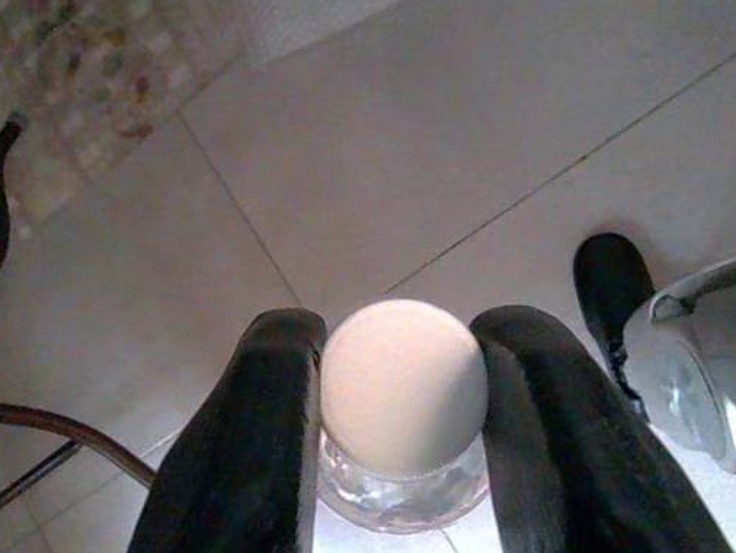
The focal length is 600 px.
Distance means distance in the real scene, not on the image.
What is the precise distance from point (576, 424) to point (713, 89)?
0.618 m

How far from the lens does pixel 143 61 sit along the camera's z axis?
0.757m

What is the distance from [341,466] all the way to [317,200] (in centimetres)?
61.7

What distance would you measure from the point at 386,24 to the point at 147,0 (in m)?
0.320

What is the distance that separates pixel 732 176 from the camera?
1.862ft

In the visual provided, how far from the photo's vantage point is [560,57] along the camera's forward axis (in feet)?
1.980

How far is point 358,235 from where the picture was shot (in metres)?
0.683

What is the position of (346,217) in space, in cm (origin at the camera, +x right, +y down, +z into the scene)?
(-2.5, -6.7, 68.7)

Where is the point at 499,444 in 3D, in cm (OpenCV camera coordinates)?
(1.9, 2.4, 8.6)

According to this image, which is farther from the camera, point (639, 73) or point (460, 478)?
point (639, 73)

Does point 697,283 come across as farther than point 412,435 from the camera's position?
Yes

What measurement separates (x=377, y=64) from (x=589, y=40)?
0.220 metres

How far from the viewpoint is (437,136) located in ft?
2.119

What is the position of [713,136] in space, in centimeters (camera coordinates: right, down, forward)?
(32.9, -13.3, 57.0)

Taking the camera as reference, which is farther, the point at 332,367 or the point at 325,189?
the point at 325,189

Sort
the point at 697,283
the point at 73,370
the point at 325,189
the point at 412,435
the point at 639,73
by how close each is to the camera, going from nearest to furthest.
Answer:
1. the point at 412,435
2. the point at 697,283
3. the point at 639,73
4. the point at 325,189
5. the point at 73,370

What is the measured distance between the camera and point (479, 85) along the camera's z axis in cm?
62.8

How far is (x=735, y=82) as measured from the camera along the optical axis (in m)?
0.563

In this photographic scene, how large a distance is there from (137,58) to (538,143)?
513mm

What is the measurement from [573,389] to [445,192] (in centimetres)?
58.9

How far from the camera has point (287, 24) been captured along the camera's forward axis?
0.689 m

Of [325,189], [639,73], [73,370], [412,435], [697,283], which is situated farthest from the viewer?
[73,370]

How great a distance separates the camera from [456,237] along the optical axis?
0.647m
